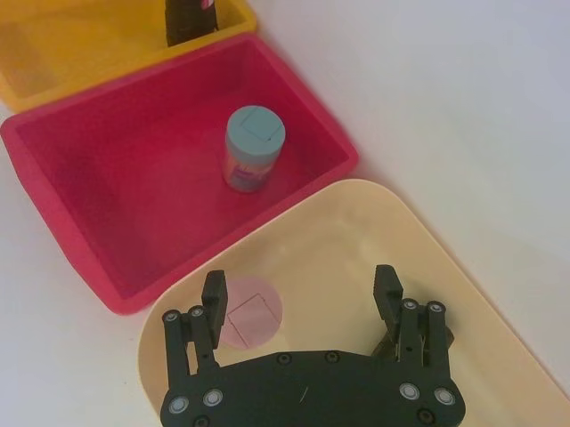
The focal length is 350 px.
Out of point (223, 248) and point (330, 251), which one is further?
point (330, 251)

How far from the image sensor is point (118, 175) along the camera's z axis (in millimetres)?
333

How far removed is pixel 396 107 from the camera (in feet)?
0.924

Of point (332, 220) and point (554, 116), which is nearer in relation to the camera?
point (554, 116)

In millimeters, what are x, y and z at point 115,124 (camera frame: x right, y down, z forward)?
(-159, -83, 323)

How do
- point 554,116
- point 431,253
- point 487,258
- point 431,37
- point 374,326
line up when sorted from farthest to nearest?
point 374,326
point 431,253
point 487,258
point 431,37
point 554,116

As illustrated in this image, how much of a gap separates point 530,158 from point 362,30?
0.505 feet

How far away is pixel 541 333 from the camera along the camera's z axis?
0.266 metres

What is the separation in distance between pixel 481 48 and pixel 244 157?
17.9cm

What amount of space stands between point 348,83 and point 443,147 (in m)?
0.102

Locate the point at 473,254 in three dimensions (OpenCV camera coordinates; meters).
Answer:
(0.153, 0.034, 0.285)

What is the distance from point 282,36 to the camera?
1.133 feet

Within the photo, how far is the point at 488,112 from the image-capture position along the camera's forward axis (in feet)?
0.727

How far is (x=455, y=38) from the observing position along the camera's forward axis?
8.54 inches

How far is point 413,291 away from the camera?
0.349 m

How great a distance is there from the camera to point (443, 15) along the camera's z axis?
0.216 meters

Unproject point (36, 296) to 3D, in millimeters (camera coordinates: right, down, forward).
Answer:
(-207, 69, 286)

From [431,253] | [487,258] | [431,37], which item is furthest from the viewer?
[431,253]

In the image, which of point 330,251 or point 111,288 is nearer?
point 111,288

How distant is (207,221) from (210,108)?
131mm

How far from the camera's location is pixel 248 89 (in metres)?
0.386

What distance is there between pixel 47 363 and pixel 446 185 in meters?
0.347

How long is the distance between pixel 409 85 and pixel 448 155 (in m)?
0.060
